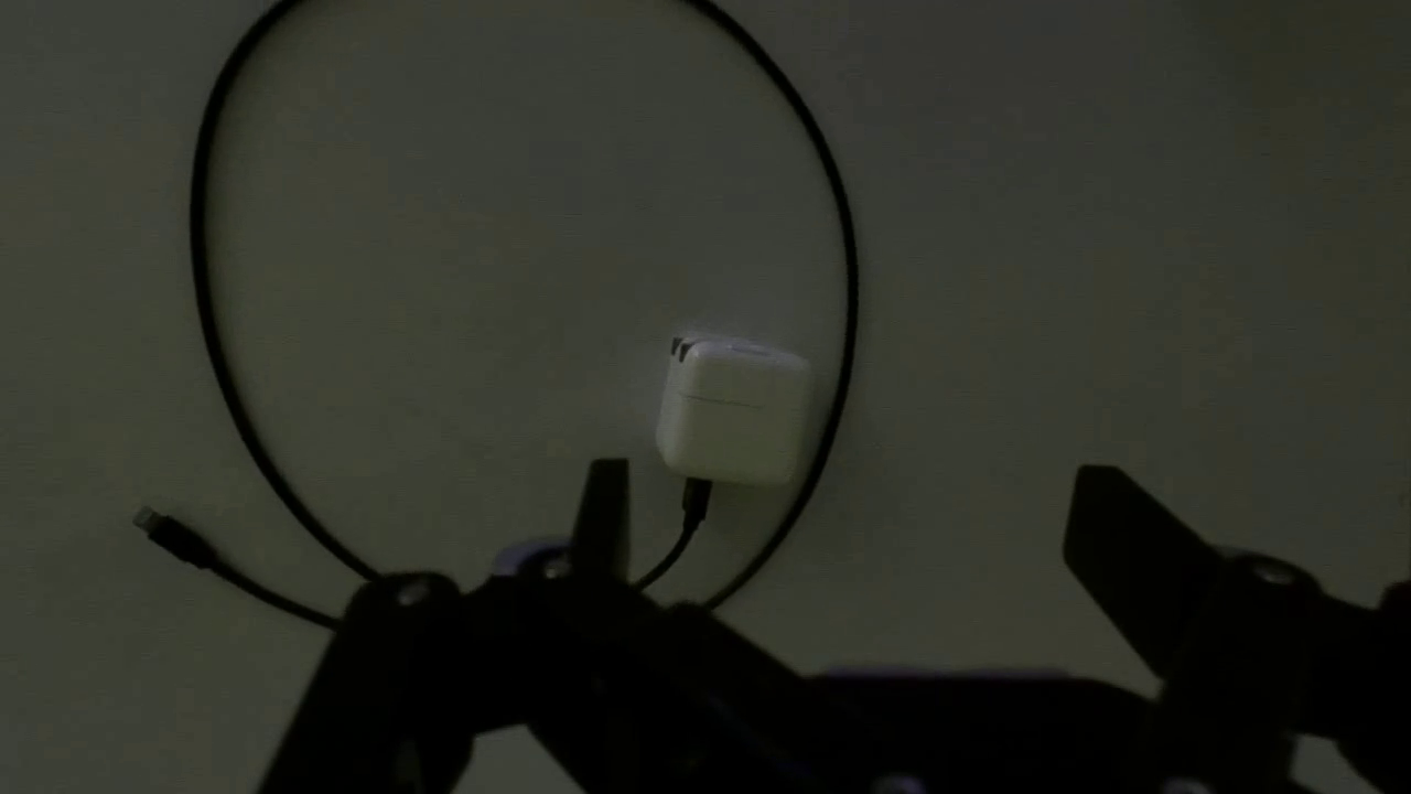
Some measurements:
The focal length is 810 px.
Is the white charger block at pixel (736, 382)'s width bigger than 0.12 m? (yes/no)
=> No.
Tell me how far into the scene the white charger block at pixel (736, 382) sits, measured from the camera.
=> Approx. 27.7 cm.
